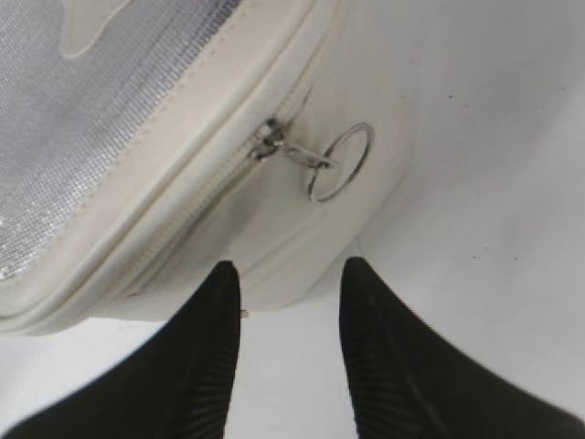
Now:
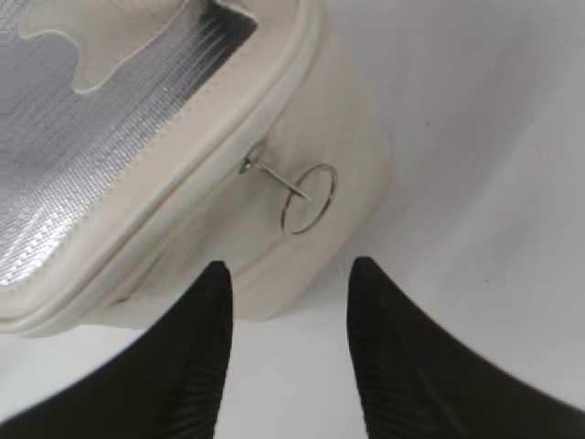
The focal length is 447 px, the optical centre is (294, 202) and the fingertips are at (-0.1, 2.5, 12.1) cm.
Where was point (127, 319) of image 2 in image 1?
[141, 313]
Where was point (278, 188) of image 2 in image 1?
[305, 164]
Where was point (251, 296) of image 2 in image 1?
[272, 286]
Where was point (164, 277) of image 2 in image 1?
[182, 269]
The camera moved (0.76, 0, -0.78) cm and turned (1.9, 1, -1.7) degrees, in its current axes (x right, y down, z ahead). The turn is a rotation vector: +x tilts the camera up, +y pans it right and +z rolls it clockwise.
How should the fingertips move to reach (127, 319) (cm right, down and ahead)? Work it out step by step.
In image 1: (141, 313)
Lens distortion: too large to triangulate
Depth by eye ≈ 15.2 cm
Right of the camera = (x - centre x) * depth / focal length = (127 - 294) * 15.2 / 447 = -5.7 cm
Down from the camera = (y - centre y) * depth / focal length = (319 - 202) * 15.2 / 447 = 4.0 cm
From the fingertips = (right, down, depth) - fingertips = (-5.7, 4.0, 15.2) - (-0.1, 2.5, 12.1) = (-5.6, 1.5, 3.1) cm
Between the fingers? no
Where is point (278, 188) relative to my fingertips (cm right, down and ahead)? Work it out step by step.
In image 1: (305, 164)
Lens distortion: small
With the camera's turn undone = (305, 164) rotated by (-1.9, -1, 1.7) degrees = (298, 179)
Parallax in x = 298 - 278 = 20 px
Pixels from centre = 298 - 294 = 4 px
Depth = (focal length * move right - pixels from centre * move ahead) / parallax = (447 * 0.76 - 4 * (-0.78)) / 20 = (339.72 - (-3.12)) / 20 = 342.84 / 20 = 17.1 cm
Right of the camera = (x - centre x) * depth / focal length = (278 - 294) * 17.1 / 447 = -0.6 cm
Down from the camera = (y - centre y) * depth / focal length = (188 - 202) * 17.1 / 447 = -0.5 cm
From the fingertips = (right, down, depth) - fingertips = (-0.6, -0.5, 17.1) - (-0.1, 2.5, 12.1) = (-0.5, -3.0, 5.0) cm
Between the fingers? no
